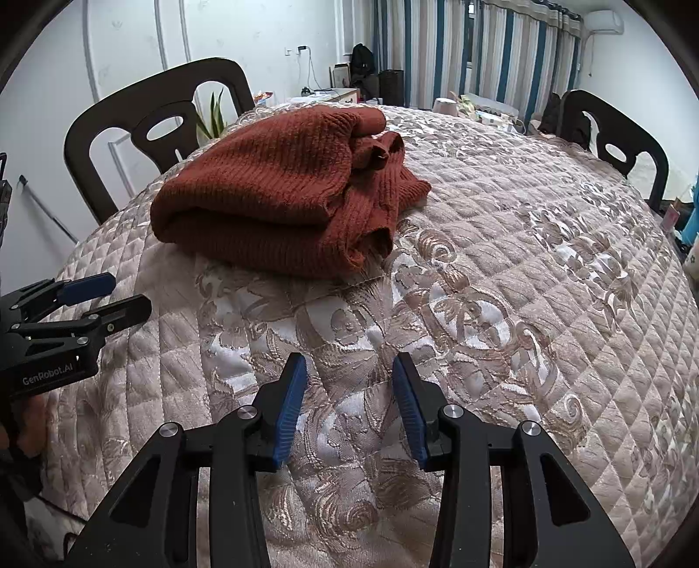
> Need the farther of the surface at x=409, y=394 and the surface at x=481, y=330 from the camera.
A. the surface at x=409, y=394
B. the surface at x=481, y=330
B.
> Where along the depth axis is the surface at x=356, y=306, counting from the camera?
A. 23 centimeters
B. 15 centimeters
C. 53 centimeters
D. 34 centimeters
B.
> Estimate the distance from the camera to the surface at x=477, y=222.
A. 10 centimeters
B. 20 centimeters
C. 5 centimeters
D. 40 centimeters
B.
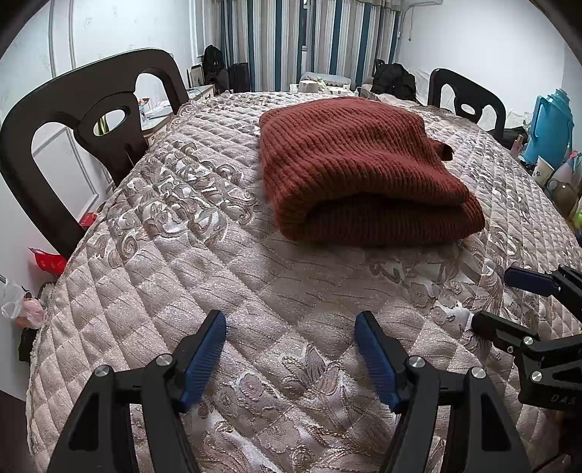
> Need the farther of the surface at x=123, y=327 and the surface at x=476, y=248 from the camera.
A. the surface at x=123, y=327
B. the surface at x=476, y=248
B.
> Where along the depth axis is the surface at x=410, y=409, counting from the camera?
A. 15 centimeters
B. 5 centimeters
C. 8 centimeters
B.
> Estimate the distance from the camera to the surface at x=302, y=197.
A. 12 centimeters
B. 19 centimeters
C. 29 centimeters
A.
